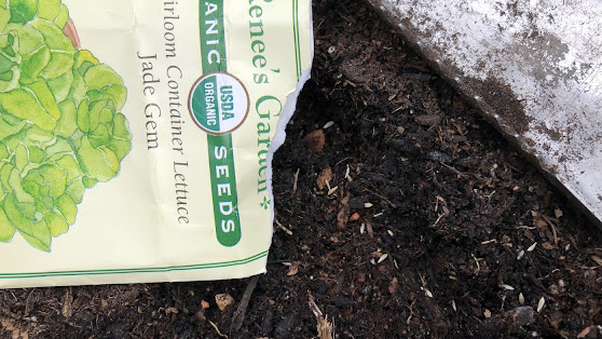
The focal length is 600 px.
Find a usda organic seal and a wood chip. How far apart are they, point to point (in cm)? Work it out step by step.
Usda organic seal: pixel (218, 103), depth ≈ 14.3 cm
Wood chip: pixel (325, 333), depth ≈ 14.8 cm
Offset in the image plane ≈ 6.2 cm
Depth offset = 14.8 − 14.3 = 0.5 cm
Total distance = √(offset in the image plane² + depth offset²) = √(6.2² + 0.5²) = 6.2 cm
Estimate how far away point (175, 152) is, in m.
0.145
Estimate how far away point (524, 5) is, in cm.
14.7
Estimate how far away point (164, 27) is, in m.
0.143
